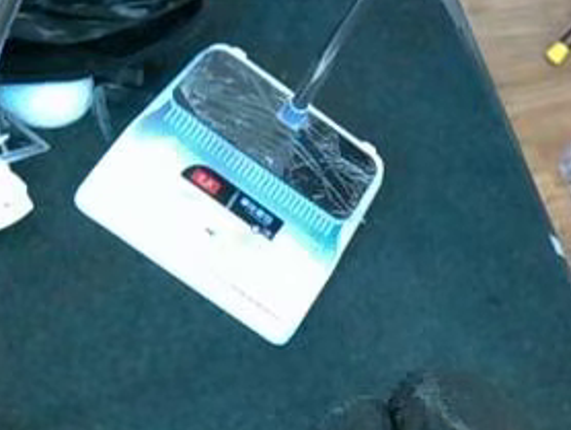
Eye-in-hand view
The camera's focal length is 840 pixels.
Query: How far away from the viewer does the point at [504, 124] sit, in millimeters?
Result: Around 1048 mm
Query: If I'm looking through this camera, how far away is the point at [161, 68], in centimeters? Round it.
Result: Around 91 cm
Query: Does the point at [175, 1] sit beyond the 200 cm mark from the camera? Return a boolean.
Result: False
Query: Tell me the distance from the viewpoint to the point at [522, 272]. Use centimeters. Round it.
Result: Around 97 cm
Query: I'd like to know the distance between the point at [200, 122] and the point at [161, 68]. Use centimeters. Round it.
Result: Around 12 cm
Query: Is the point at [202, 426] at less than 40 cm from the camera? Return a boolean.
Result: False
